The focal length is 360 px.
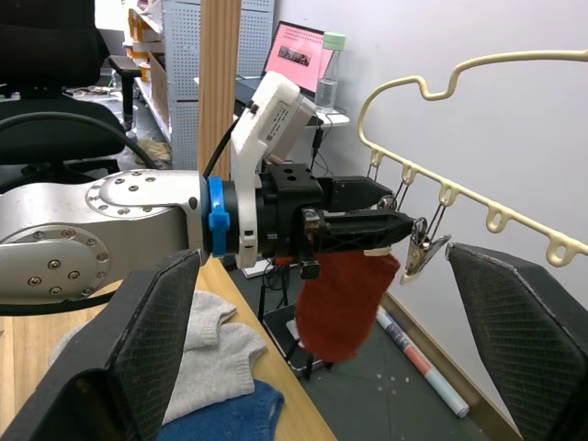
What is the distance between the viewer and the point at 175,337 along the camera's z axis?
0.277 feet

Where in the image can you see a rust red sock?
[344,301]

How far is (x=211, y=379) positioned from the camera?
1.152 ft

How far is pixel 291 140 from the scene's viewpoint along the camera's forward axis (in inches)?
8.84

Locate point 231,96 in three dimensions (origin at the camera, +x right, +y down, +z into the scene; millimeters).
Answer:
(-91, -172, 505)

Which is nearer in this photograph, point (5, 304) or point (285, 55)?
point (5, 304)

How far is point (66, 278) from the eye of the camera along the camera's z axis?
188 millimetres

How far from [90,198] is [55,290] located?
0.173 feet

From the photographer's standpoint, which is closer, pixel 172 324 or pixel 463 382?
pixel 172 324

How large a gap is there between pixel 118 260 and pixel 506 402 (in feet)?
0.63

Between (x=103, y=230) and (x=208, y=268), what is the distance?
1.039 ft

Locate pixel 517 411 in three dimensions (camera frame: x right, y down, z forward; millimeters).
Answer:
(47, 41, 75)

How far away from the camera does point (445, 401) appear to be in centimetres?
110.6

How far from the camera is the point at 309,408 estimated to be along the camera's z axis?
0.35 m

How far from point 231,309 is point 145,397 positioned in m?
0.37

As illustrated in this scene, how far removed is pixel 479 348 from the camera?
0.09 m

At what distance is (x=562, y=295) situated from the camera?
0.07m

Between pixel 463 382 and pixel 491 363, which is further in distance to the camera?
pixel 463 382
